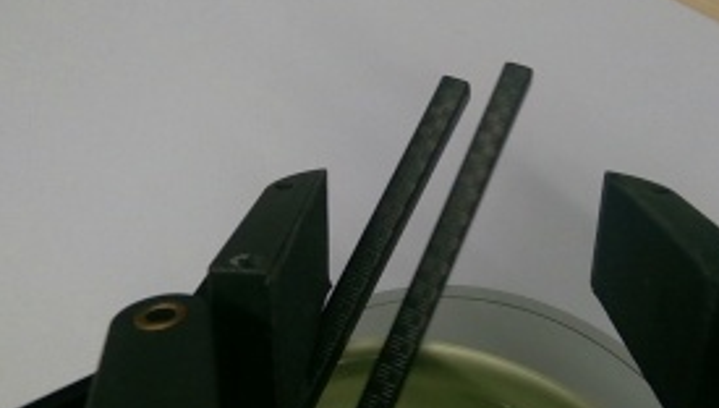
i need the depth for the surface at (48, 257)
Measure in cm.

Maybe 20.3 cm.

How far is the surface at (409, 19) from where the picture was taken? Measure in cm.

Its depth is about 22.4 cm.

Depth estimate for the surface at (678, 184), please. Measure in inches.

7.1 in from the camera.

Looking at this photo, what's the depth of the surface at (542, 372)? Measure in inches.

Roughly 3.9 in.

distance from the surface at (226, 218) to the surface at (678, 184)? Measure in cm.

Roughly 15.2 cm in a straight line.

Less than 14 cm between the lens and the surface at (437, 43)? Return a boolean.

false

